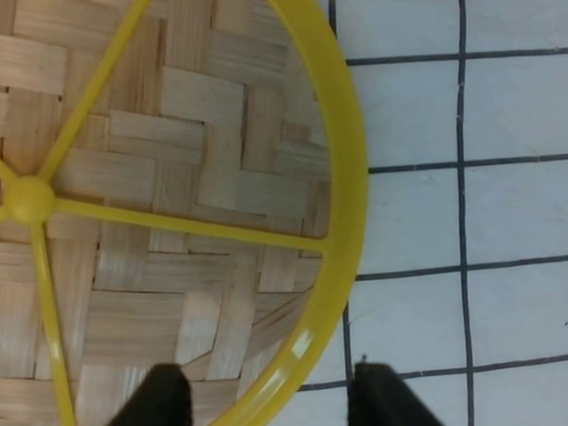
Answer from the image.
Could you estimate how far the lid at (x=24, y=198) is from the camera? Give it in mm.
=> about 214 mm
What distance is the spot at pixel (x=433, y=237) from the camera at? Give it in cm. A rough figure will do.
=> about 29 cm
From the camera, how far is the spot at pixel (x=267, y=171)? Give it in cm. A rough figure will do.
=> about 25 cm
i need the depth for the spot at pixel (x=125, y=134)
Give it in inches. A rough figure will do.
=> about 9 in
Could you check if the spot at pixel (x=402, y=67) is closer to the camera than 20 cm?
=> nope
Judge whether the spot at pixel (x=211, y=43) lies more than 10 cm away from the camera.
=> yep
